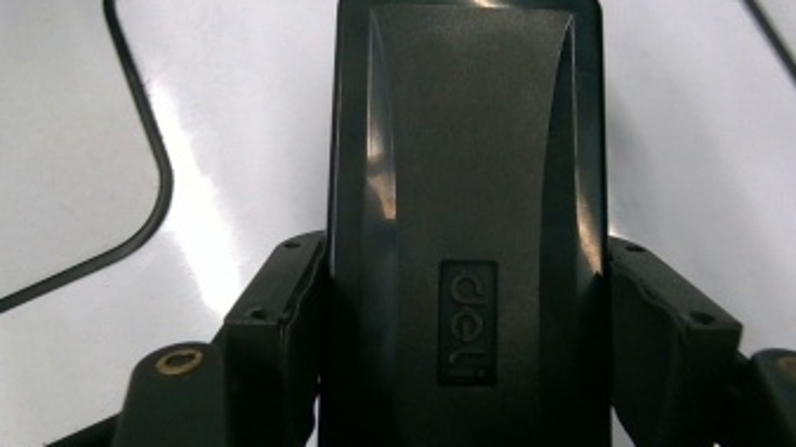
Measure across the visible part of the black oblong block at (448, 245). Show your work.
Actual size: about 4.2 cm
Opposite edges: (331, 244), (604, 248)
Size in the image = sqrt((604 - 331)^2 + (248 - 244)^2) = 273 px
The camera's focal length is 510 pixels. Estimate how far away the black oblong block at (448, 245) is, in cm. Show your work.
Depth = focal length * actual size / size in the image = 510 * 4.2 / 273 = 7.8 cm
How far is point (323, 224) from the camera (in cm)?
13.0
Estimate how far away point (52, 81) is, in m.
0.143
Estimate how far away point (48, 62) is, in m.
0.144
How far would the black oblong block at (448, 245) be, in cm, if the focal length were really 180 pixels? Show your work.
Depth = focal length * actual size / size in the image = 180 * 4.2 / 273 = 2.8 cm
